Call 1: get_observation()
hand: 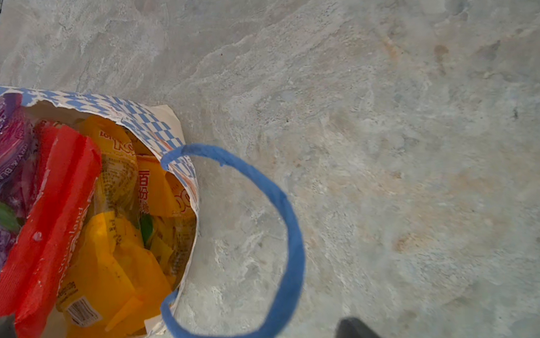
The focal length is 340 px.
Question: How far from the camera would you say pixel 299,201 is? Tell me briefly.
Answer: 0.396 metres or so.

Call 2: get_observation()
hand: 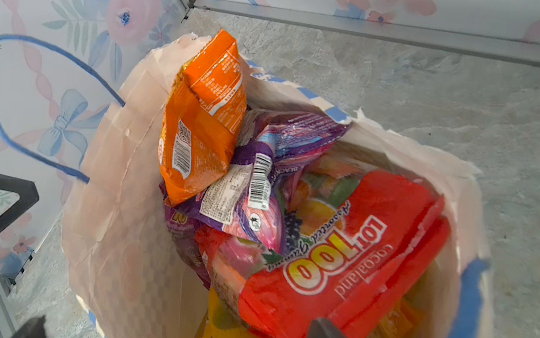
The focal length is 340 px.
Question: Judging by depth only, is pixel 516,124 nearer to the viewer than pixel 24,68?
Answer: Yes

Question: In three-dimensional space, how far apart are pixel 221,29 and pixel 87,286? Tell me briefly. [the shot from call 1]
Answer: Close to 0.340 metres.

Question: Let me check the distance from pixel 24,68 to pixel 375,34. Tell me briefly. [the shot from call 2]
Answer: approx 0.595 metres

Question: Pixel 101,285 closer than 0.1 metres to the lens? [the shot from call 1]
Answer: No

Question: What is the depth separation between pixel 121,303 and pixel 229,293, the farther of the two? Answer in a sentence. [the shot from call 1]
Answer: My estimate is 0.168 metres.

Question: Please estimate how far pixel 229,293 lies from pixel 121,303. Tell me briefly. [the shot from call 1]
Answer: About 0.183 metres, straight-line.

